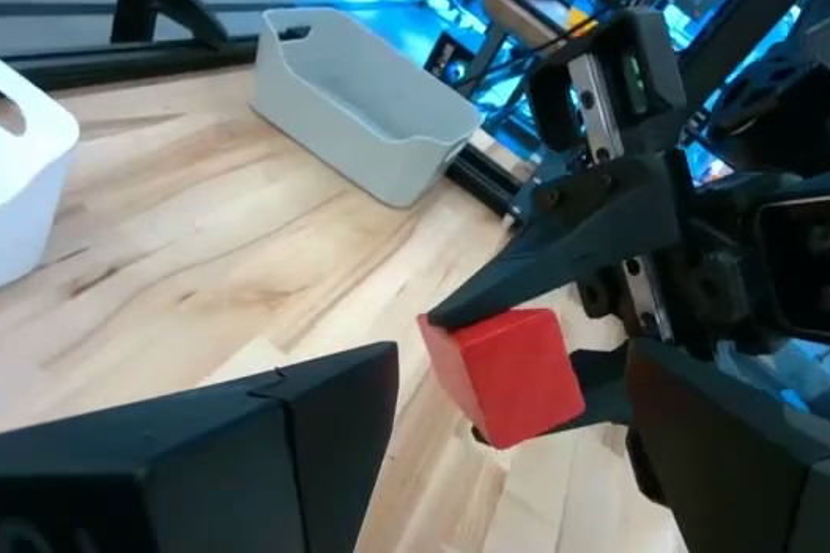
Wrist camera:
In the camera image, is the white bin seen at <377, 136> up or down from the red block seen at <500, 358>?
Up.

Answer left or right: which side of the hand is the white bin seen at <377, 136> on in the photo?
Left.

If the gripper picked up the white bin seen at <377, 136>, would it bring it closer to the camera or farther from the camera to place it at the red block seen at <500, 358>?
Closer.

